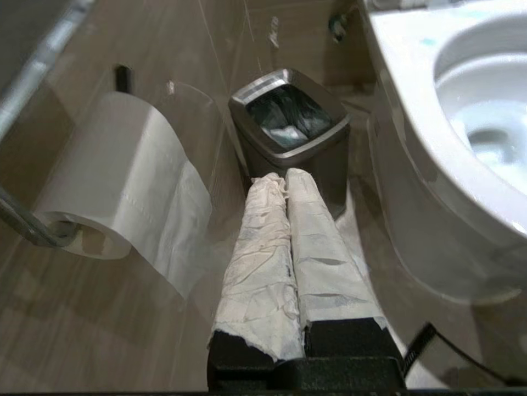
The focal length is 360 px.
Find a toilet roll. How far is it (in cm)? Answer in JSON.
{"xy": [128, 170], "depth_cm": 23.6}
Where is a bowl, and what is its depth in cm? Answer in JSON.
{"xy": [402, 72], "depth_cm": 50.8}
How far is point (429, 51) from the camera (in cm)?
51.6
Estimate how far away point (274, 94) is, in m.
0.735
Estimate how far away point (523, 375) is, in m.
0.616
